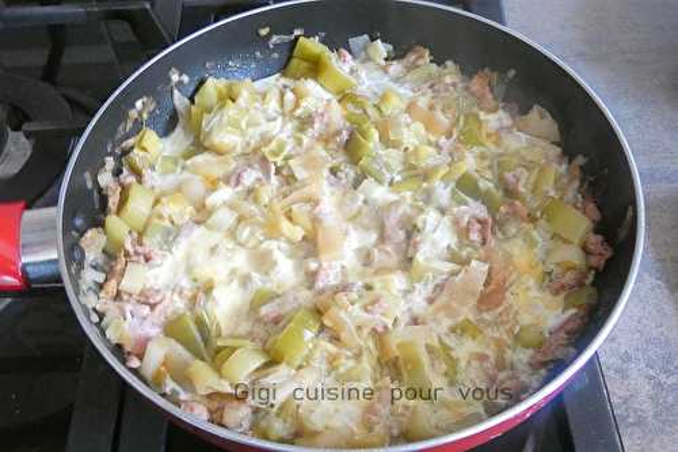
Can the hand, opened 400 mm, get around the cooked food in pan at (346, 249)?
yes
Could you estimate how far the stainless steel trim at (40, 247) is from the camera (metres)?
0.498 m
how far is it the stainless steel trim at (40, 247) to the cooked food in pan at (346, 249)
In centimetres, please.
14.2 cm
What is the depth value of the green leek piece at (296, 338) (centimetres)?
49.2 cm
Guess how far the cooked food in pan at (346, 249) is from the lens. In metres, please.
0.538 m
